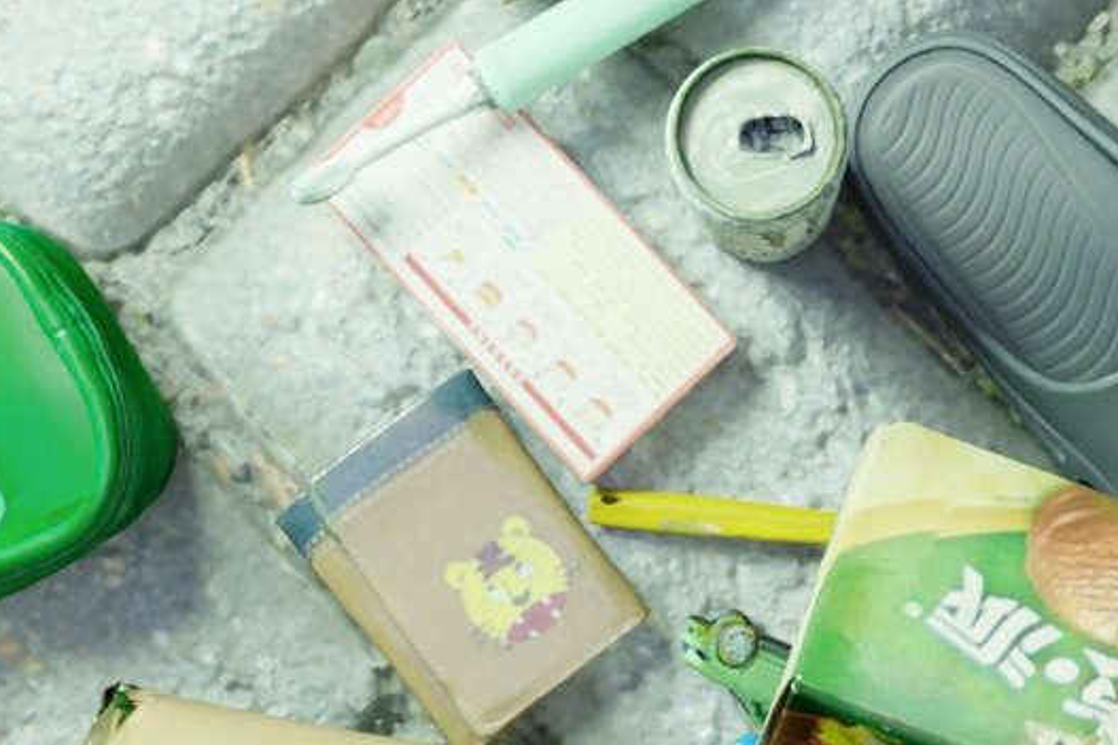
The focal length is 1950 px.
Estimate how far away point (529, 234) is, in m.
0.71
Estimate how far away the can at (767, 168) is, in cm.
66.7
